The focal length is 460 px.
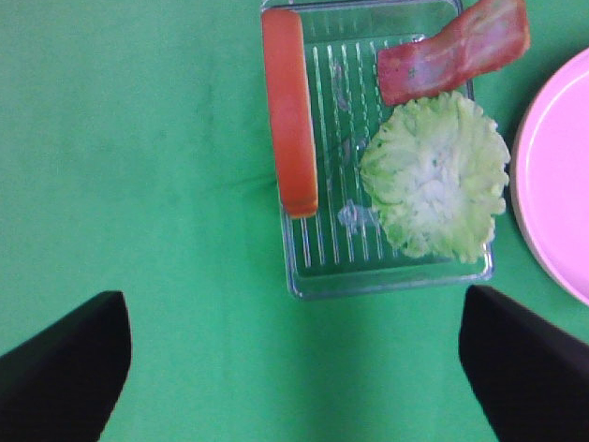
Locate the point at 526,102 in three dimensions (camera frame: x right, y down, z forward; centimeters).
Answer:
(17.7, -9.0, 35.1)

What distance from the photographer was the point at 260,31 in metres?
0.339

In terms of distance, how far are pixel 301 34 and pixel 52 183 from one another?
215 mm

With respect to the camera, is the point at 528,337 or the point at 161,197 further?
the point at 161,197

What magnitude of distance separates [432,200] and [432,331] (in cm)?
9.6

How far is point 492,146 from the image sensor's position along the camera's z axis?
28.3 centimetres

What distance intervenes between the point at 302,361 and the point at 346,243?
0.091 meters

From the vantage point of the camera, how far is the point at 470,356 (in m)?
0.118

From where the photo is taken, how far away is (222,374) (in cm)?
33.7

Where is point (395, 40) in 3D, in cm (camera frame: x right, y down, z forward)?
(7.6, -13.6, 34.5)

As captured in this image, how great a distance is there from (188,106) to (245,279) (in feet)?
0.437

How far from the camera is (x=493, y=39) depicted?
27.4cm

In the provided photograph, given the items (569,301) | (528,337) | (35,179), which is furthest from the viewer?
(569,301)

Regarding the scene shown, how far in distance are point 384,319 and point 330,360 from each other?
0.050 m

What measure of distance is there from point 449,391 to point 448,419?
2.0cm

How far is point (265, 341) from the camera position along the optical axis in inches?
13.34

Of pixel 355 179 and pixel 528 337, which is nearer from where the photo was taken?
pixel 528 337

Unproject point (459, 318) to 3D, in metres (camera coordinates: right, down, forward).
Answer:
(0.122, 0.072, 0.349)

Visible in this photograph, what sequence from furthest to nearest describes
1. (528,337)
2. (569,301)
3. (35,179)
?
(569,301) > (35,179) > (528,337)

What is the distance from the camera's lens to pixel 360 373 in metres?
0.344

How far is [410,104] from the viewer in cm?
33.1

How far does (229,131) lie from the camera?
337 millimetres

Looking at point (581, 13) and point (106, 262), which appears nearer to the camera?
point (106, 262)
